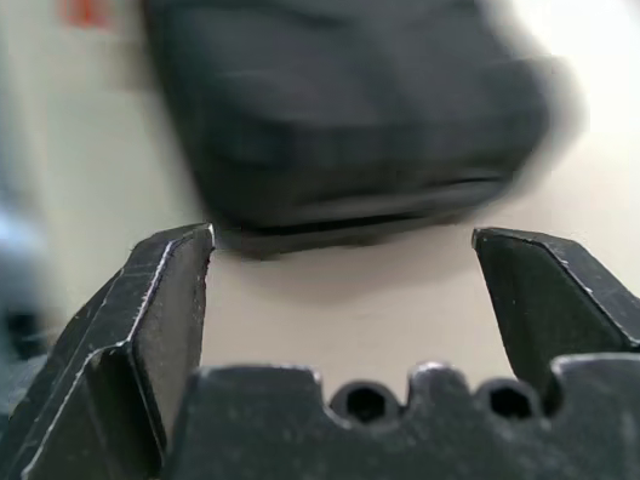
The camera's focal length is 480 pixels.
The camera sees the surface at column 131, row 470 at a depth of 6.2 centimetres.
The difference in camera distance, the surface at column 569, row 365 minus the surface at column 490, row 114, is -12.2 centimetres.
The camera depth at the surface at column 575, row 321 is 6.9 centimetres.
